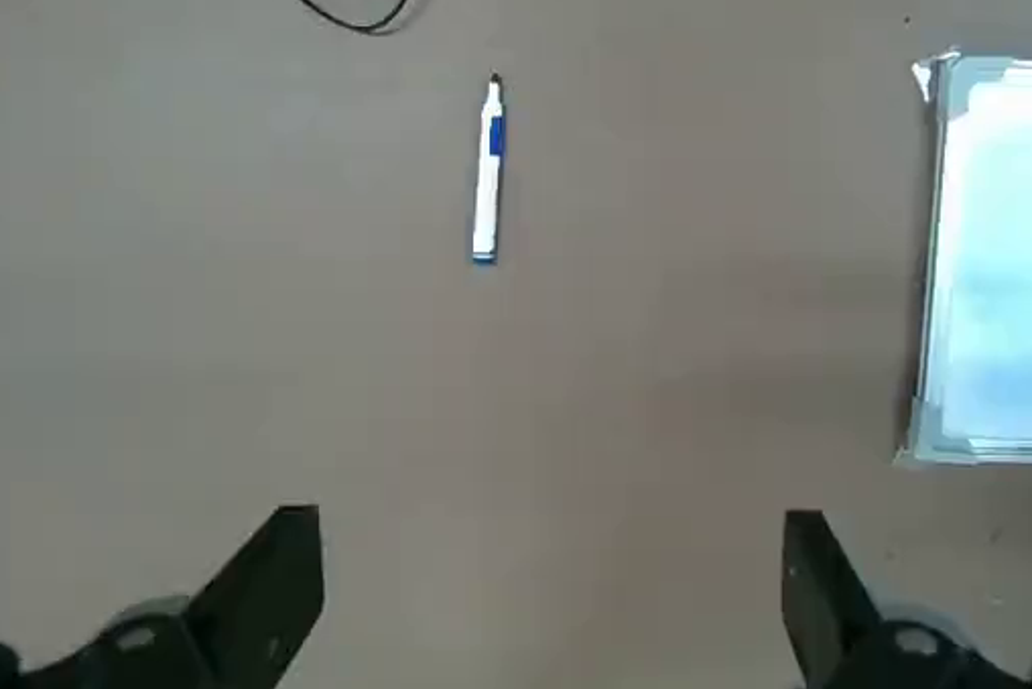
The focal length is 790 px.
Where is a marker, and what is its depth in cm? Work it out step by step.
Location: (494, 110)
Edges: (483, 263), (495, 74)
Size in pixels = √((495 - 483)² + (263 - 74)²) = 189 px
Physical size ≈ 13.6 cm
Distance from the camera = focal length · physical size / size in pixels = 790 · 13.6 / 189 = 56.8 cm
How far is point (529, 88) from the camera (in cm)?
57.0
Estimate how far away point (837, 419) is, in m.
0.593
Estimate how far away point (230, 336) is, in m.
0.591
